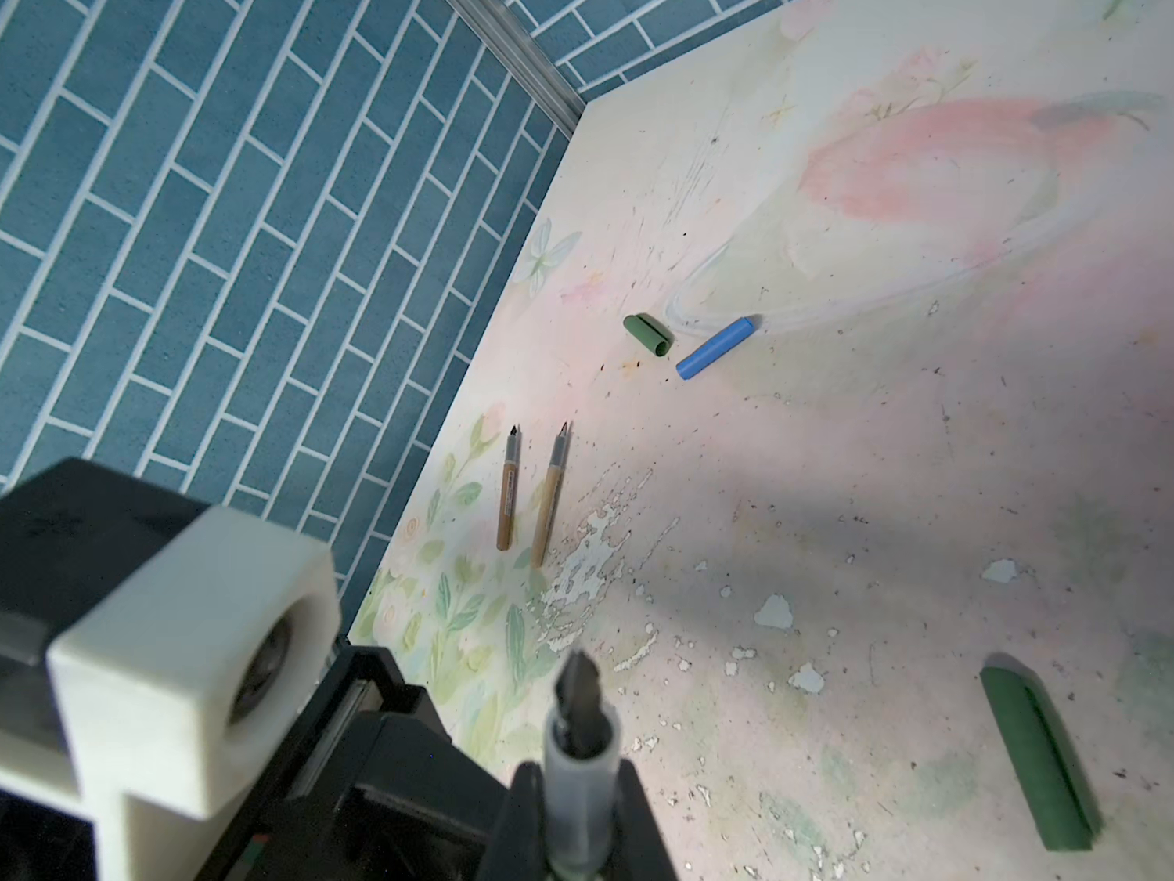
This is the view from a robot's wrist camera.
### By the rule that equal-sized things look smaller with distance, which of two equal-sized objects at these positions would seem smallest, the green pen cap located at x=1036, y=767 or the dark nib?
The green pen cap.

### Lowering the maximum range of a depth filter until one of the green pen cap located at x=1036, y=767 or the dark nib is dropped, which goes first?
The green pen cap.

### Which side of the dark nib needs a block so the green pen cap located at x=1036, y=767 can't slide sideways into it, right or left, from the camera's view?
Right.

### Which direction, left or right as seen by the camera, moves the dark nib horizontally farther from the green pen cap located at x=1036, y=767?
Left.

